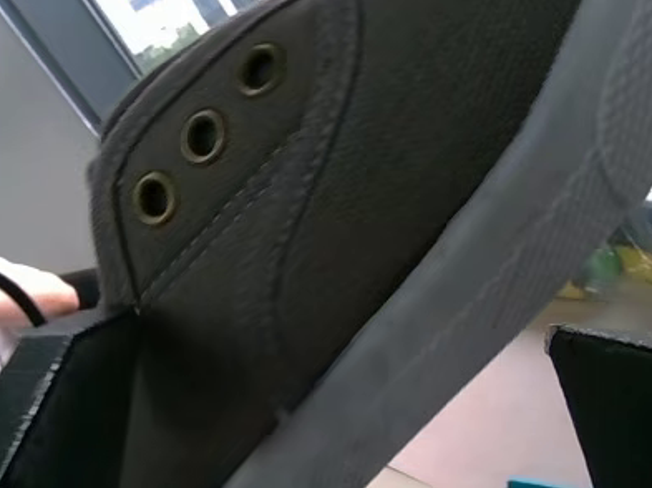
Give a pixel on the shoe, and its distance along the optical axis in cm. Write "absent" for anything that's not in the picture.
(330, 186), 9 centimeters
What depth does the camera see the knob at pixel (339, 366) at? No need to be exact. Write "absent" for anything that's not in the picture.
absent
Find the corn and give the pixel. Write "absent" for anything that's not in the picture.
absent
